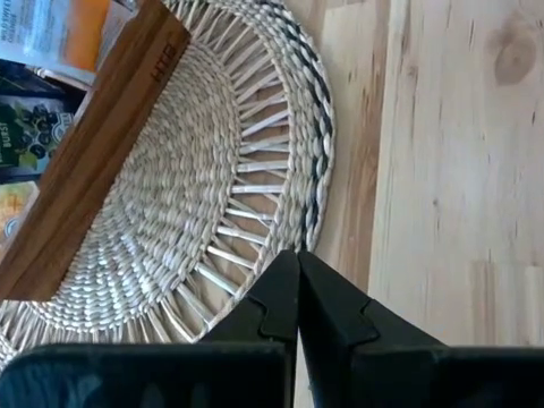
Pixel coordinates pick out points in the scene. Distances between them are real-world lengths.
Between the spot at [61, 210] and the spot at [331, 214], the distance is 7.6 inches.
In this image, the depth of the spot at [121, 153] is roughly 11.4 inches.
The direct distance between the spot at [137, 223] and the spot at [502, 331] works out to 9.1 inches.
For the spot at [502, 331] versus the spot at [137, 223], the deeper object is the spot at [137, 223].
